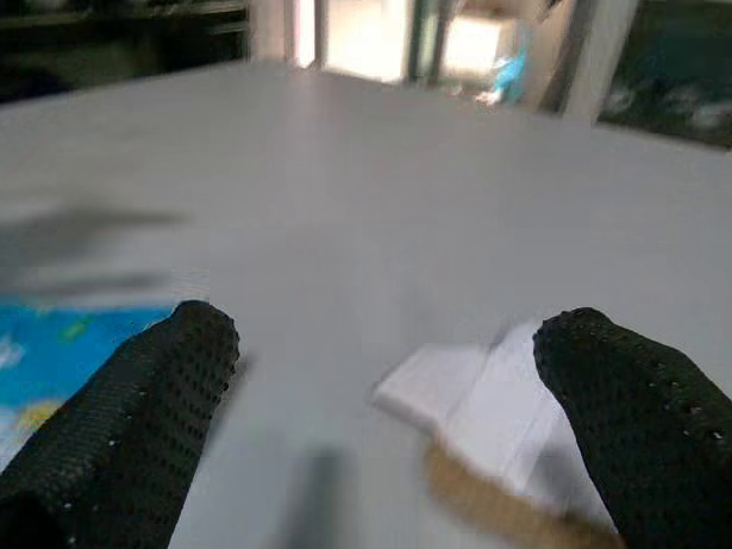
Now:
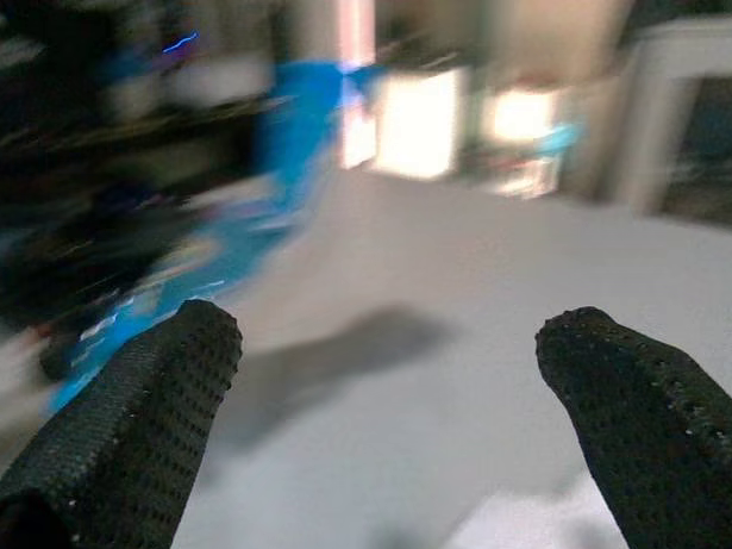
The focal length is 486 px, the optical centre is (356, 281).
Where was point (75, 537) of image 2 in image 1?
on the gripper
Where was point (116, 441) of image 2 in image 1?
on the gripper
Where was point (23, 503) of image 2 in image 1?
on the gripper
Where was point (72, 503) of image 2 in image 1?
on the gripper
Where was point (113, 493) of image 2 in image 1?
on the gripper
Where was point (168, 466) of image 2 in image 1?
on the gripper
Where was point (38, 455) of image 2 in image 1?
on the gripper
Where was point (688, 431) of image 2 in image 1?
on the gripper
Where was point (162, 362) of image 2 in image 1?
on the gripper
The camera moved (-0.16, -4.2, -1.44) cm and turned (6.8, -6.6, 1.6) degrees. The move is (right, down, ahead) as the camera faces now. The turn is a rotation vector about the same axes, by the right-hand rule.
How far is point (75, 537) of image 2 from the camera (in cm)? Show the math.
Same point in image 1: it moves with the camera, so can't triangulate
Depth ≈ 5.5 cm
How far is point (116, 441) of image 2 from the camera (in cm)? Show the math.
Same point in image 1: it moves with the camera, so can't triangulate
Depth ≈ 6.2 cm
